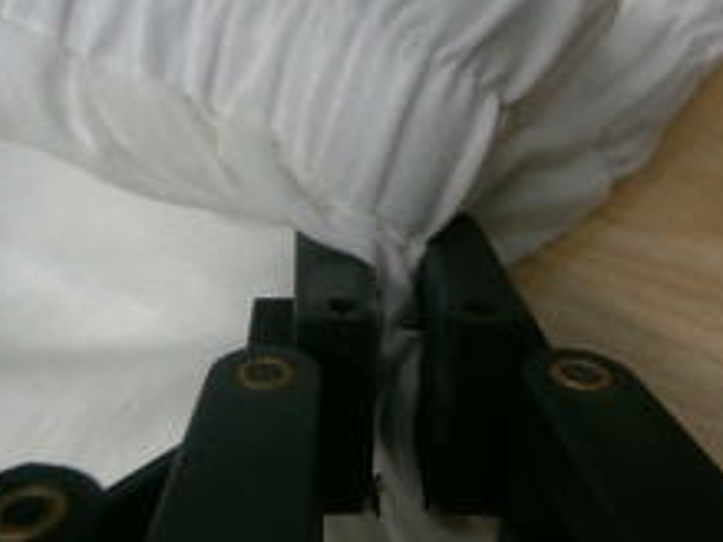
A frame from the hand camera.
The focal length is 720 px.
**Question:** depth from camera for point (344,206)
Give it in cm. Digits only.
**Answer:** 8.7

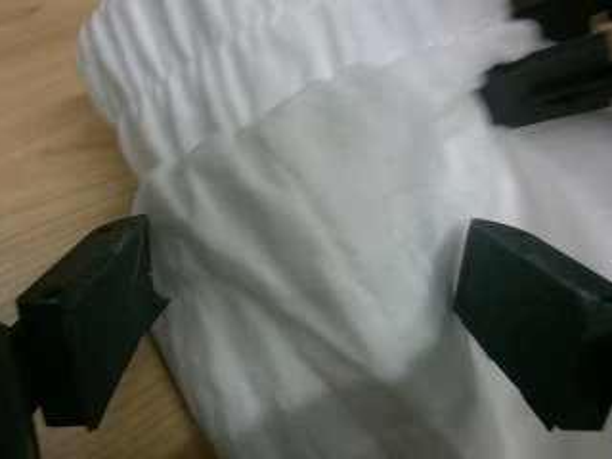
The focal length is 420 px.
**Question:** depth from camera for point (222,349)
Give it in cm. Digits only.
**Answer:** 8.8

